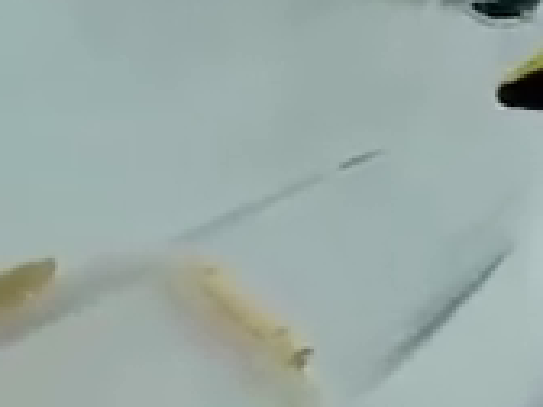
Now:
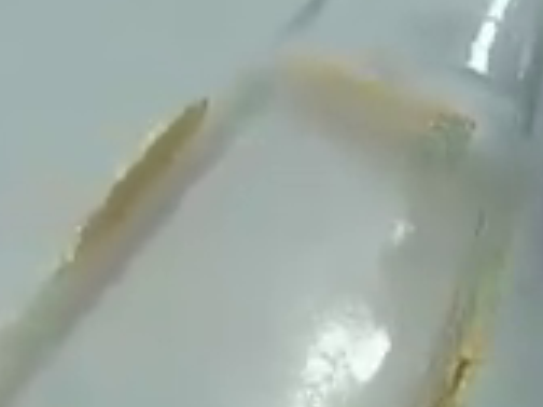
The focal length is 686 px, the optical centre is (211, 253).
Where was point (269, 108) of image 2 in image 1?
[140, 289]
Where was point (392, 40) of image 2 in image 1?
[294, 261]
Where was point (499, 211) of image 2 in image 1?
out of view
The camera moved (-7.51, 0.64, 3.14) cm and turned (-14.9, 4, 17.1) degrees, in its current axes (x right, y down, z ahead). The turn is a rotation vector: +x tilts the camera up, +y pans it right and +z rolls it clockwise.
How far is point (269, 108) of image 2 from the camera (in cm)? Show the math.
Same point in image 1: (140, 289)
Lens distortion: small
Corrected for the turn = (140, 289) rotated by (14.9, -4, -17.1) degrees = (77, 138)
Parallax in x = 77 - 269 = -192 px
Pixels from centre = 77 - 211 = -134 px
Depth = (focal length · move right - pixels from centre · move ahead) / parallax = (686 · (-7.51) - (-134) · 3.14) / (-192) = (-5151.86 - (-420.76)) / (-192) = -4731.1 / (-192) = 24.6 cm
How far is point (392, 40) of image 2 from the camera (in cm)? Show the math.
Same point in image 1: (294, 261)
Lens distortion: too large to triangulate
Estimated depth ≈ 28.2 cm
